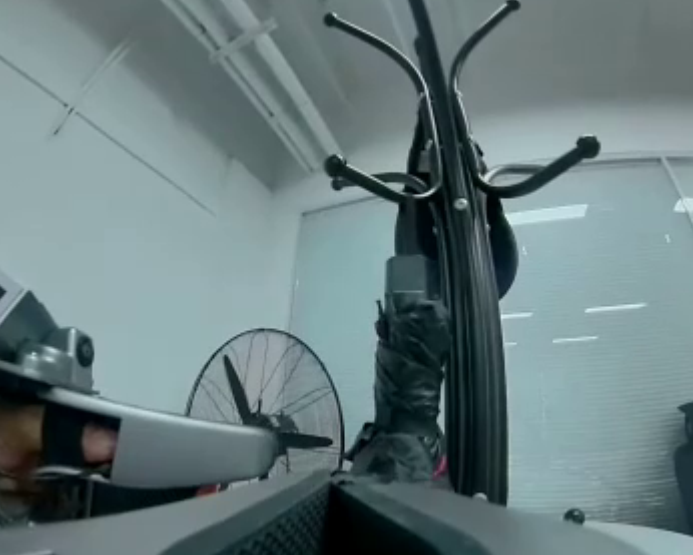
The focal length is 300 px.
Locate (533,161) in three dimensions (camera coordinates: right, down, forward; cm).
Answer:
(108.0, -69.5, 158.9)

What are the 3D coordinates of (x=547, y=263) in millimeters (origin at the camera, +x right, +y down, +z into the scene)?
(985, -90, 1350)

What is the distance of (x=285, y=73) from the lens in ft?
5.072

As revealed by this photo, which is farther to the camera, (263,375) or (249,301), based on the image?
(249,301)

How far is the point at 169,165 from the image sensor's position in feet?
4.693

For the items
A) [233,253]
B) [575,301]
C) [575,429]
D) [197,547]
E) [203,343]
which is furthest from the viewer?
[233,253]

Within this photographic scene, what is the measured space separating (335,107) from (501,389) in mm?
2549

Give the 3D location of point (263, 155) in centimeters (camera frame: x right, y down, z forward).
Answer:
(-62.5, -95.0, 223.2)

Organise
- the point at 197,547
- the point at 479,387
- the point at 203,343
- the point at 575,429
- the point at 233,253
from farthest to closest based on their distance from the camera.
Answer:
1. the point at 233,253
2. the point at 203,343
3. the point at 575,429
4. the point at 479,387
5. the point at 197,547

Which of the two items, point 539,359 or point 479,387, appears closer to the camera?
point 479,387

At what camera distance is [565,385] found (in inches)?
43.35

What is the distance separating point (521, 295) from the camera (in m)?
1.326

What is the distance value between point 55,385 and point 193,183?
5.804 ft

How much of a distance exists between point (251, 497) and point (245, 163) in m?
2.251

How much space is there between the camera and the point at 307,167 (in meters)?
2.147

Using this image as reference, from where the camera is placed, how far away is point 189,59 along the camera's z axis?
159.7 centimetres

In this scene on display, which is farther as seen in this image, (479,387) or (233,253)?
(233,253)

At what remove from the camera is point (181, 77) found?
1.540 metres

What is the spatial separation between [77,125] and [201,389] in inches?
49.89

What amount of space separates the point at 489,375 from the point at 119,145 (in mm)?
1650

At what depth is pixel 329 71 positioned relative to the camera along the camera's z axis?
2.016 m

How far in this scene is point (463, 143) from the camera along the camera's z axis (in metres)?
0.321

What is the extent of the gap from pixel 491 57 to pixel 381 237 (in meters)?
1.664
